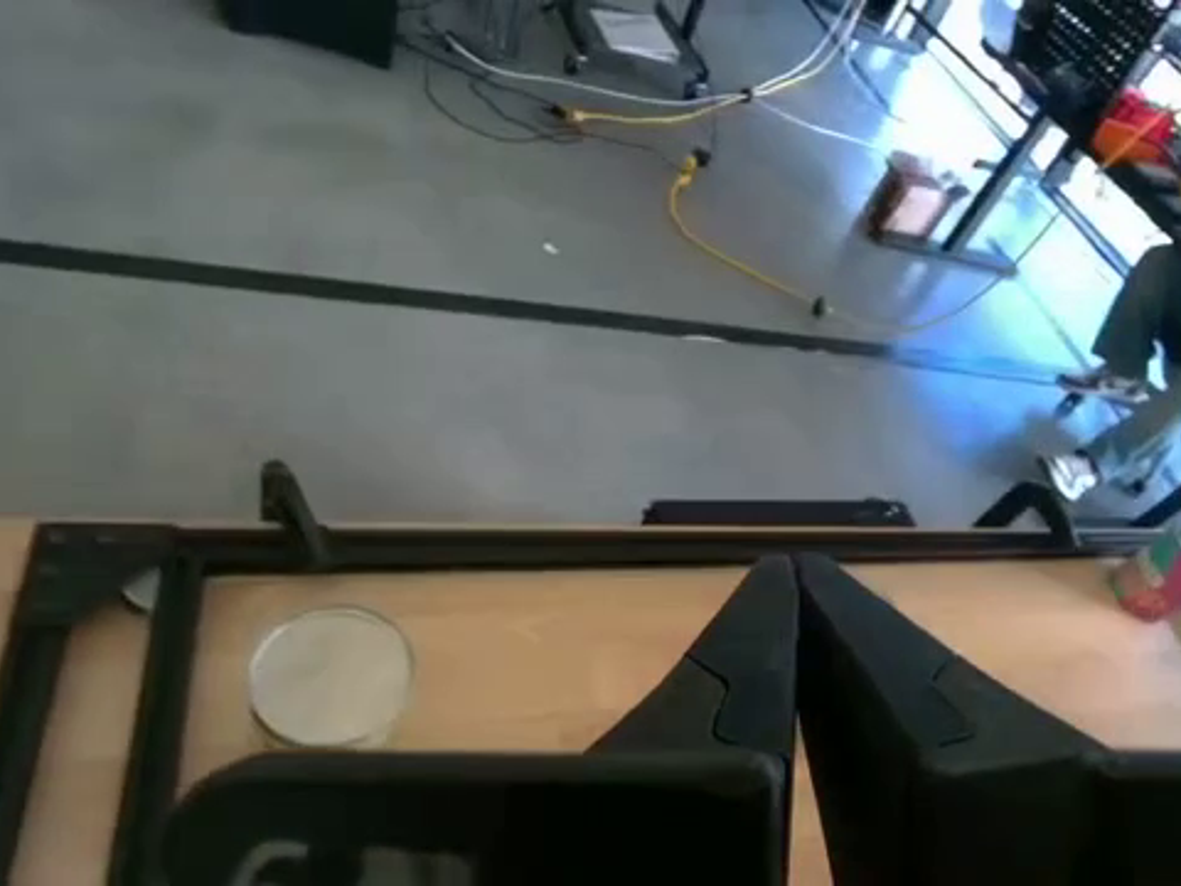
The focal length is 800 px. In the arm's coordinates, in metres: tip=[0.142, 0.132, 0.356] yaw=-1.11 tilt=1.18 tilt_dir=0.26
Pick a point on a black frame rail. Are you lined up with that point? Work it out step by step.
Black frame rail: at (92, 557)
Spot straight below the gripper: below the picture
Gap right in the picture ~ -0.189 m
Gap up in the picture ~ 0.184 m
Picture right, in the arm's axes = (cos(yaw), sin(yaw)) = (cos(-1.11), sin(-1.11)) = (0.445, -0.896)
Picture up, in the arm's axes = (-sin(yaw), cos(yaw)) = (0.896, 0.445)
Move = gap right * picture right + gap up * picture up = -0.189 * (0.445, -0.896) + 0.184 * (0.896, 0.445) = (0.081, 0.251) m
New position = tip + move = (0.142, 0.132) + (0.081, 0.251) = (0.223, 0.383) m
Distance to move = sqrt(0.081**2 + 0.251**2) = 0.264 m
Lined up (within 0.02 m)? 0.264 >= 0.02, so no
